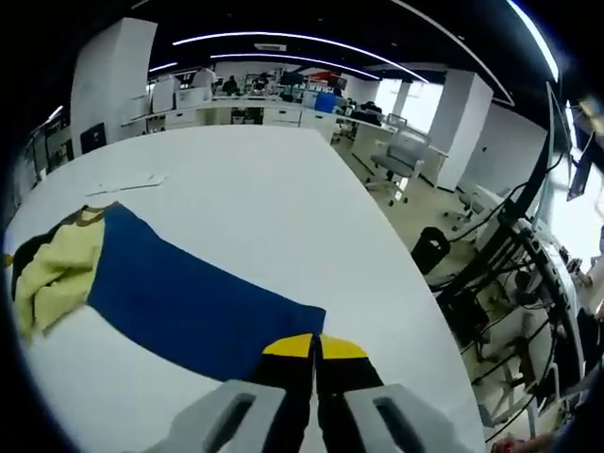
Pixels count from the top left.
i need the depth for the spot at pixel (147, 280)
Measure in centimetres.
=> 15.5
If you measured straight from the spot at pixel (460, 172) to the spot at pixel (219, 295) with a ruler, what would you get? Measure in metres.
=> 4.407
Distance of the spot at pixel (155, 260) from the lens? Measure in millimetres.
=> 175
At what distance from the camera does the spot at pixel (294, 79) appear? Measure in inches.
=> 151.2
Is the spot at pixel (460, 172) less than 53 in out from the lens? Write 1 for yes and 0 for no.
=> 0
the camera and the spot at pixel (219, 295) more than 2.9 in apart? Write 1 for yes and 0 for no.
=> 1
